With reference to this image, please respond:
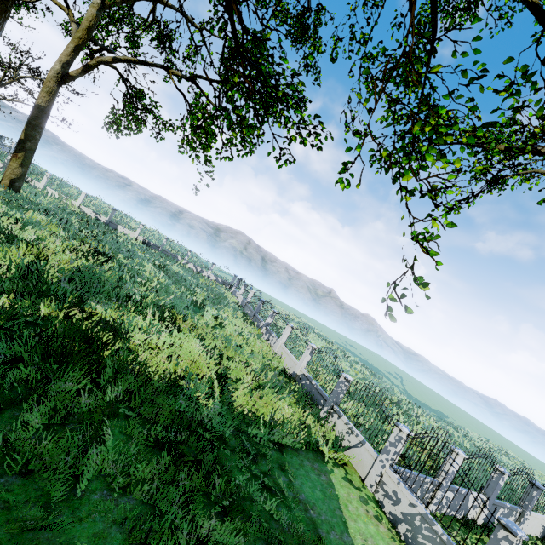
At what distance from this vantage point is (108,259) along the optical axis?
52.3 ft

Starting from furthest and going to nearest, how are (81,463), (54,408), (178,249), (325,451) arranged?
1. (178,249)
2. (325,451)
3. (54,408)
4. (81,463)

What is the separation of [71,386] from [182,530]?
360cm

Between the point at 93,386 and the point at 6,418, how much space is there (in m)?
1.85

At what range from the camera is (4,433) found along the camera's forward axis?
14.0 feet

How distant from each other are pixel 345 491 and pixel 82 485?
7.03 meters

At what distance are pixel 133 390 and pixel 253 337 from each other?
12.5 metres

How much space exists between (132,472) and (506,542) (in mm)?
7941

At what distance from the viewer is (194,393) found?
332 inches

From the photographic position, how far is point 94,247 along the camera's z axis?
55.1ft

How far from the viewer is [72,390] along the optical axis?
5.75 meters

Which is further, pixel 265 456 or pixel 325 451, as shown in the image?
pixel 325 451

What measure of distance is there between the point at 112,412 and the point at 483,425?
72787 millimetres

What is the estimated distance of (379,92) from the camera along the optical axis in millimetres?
6176

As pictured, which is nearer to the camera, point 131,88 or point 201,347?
point 201,347

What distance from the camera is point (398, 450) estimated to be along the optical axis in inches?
346

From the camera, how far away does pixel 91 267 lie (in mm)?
12500

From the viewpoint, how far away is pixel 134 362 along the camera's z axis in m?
8.09

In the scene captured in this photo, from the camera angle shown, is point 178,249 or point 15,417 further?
point 178,249

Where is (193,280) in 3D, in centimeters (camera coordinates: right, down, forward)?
(-797, 82, 2758)

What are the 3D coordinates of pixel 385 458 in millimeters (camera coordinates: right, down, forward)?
(3655, 6028, 8828)

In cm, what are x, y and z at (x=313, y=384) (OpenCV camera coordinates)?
(203, 550, 1338)

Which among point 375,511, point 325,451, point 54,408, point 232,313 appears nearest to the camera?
point 54,408
